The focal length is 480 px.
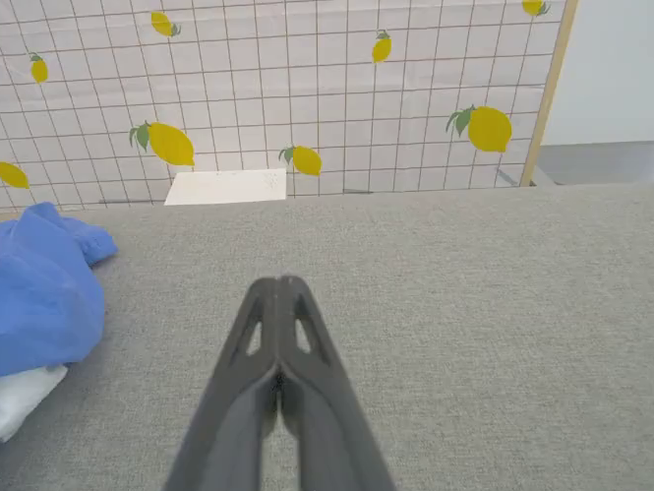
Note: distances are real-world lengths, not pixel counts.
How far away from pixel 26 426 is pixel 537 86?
907mm

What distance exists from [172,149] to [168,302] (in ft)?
2.164

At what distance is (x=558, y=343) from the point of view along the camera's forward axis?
27.8 cm

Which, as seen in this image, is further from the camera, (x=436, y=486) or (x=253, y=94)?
(x=253, y=94)

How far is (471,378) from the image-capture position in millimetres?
259

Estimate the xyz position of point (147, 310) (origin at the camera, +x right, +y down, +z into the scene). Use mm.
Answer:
(-118, 42, 303)

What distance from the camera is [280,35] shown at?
79.3 centimetres

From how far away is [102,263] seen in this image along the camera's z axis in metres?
0.349

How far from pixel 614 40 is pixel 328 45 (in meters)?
0.609

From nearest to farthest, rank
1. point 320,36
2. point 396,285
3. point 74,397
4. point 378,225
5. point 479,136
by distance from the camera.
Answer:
point 74,397, point 396,285, point 378,225, point 320,36, point 479,136

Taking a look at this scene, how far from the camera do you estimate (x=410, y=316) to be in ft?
0.970

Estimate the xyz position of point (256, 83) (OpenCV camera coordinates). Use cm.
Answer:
(-12.4, -28.2, 83.5)

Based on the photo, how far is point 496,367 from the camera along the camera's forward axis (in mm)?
264

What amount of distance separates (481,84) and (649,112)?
50.2 cm

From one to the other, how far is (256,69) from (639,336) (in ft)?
2.318

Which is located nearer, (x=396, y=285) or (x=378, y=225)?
(x=396, y=285)

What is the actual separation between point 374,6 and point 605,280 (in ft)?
2.015

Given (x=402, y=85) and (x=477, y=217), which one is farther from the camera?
(x=402, y=85)

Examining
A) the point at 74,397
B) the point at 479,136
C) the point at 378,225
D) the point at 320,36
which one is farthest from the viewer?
the point at 479,136

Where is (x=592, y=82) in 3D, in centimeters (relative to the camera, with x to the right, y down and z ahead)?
(54.5, -33.8, 107.6)

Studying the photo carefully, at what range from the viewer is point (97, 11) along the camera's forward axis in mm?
740

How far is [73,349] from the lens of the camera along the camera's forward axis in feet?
0.672

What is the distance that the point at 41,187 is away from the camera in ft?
3.036
